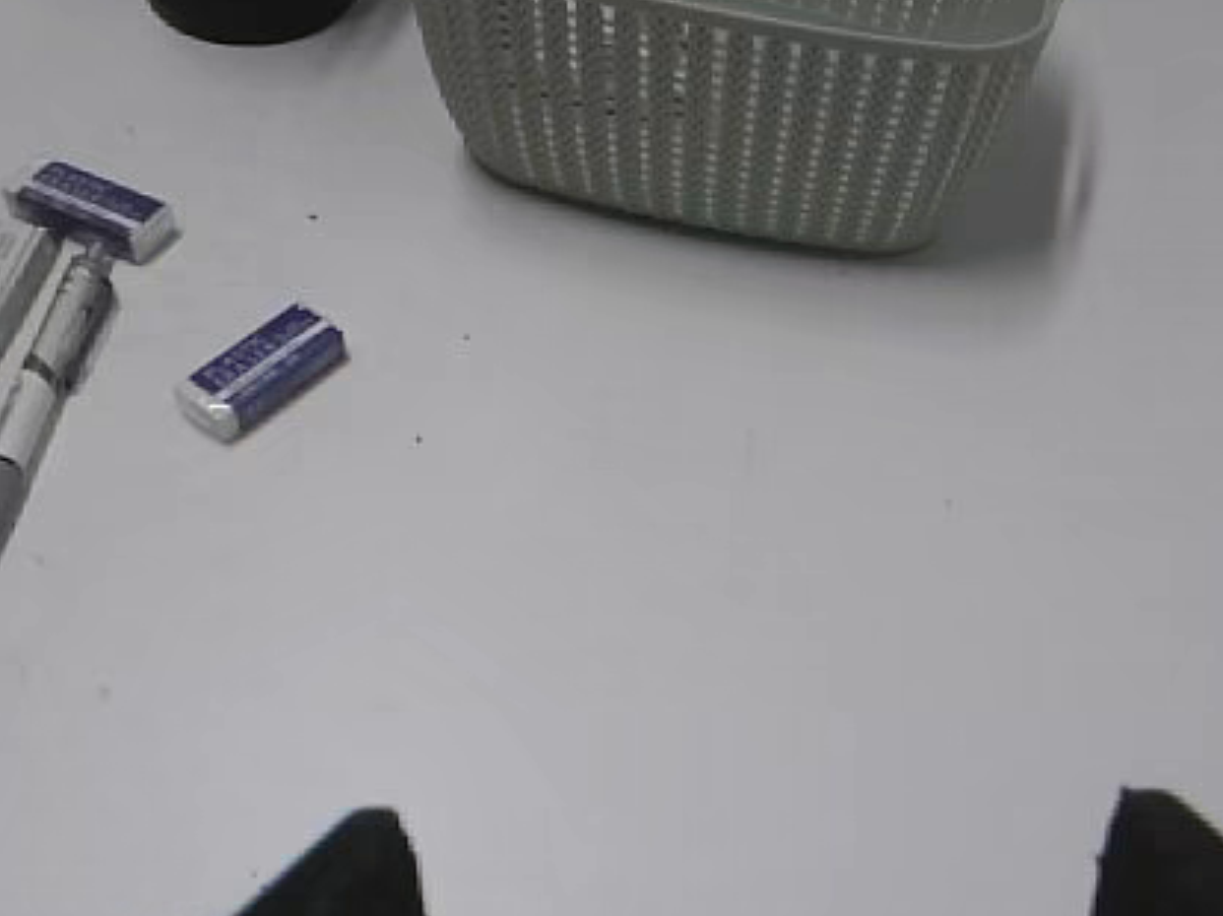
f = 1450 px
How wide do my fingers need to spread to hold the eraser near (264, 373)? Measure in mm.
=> 22 mm
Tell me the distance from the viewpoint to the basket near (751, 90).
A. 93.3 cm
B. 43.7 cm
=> B
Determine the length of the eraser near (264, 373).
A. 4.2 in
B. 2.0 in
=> B
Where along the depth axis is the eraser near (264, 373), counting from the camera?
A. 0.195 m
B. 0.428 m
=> B
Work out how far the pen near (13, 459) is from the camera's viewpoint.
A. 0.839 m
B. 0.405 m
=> B
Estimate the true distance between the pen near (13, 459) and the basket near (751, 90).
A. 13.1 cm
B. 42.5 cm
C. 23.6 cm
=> C
